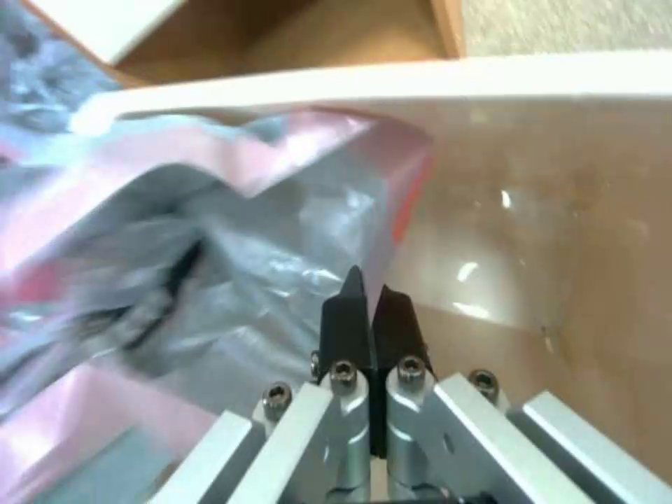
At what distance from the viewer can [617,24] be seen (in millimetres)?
395

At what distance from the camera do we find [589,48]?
403mm

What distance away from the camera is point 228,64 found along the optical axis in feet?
2.069

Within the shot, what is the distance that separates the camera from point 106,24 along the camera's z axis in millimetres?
381

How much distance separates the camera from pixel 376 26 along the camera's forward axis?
19.78 inches

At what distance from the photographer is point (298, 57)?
1.899 ft

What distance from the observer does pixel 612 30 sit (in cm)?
39.6

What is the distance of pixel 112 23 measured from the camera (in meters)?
0.381
